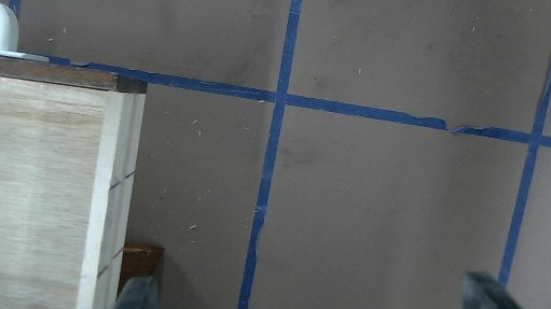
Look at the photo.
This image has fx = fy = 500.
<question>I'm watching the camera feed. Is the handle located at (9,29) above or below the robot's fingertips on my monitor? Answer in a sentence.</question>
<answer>The handle located at (9,29) appears above the robot's fingertips in the frame.</answer>
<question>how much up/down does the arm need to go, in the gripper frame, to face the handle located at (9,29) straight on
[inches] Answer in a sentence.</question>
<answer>The end-effector-frame vertical offset from the gripper line to the handle located at (9,29) comes out to 3.5 in up.</answer>
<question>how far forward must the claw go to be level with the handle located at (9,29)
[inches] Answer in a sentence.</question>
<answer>To be level with the handle located at (9,29), the gripper must still advance 5.6 in.</answer>
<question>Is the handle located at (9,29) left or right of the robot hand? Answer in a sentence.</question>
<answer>To bring the tool in line with the handle located at (9,29), nudge it left.</answer>
